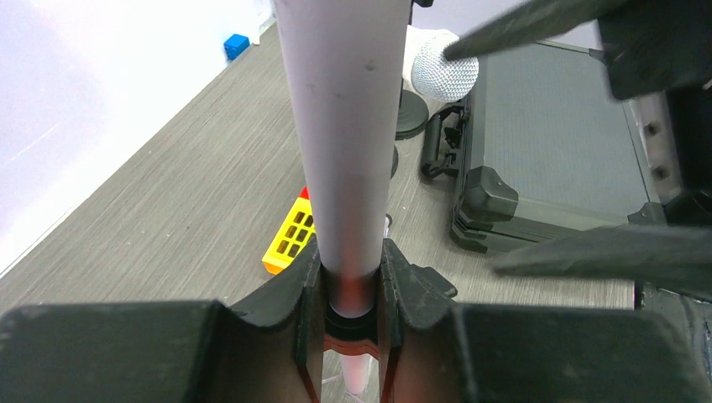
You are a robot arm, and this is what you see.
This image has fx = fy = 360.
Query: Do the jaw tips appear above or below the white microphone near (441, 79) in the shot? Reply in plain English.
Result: In the shot, the jaw tips are below the white microphone near (441, 79).
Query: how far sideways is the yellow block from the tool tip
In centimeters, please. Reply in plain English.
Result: In the left-right direction, the yellow block is displaced from the claw by 6.8 centimeters to the left.
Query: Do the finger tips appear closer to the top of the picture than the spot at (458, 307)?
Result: Yes.
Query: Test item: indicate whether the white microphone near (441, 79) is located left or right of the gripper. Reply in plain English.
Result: With respect to the fingers, the white microphone near (441, 79) is located on the right.
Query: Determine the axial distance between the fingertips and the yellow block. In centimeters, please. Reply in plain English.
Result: The forward offset of the yellow block from the gripper's fingertips along the gripper's axis is 16.6 centimeters.
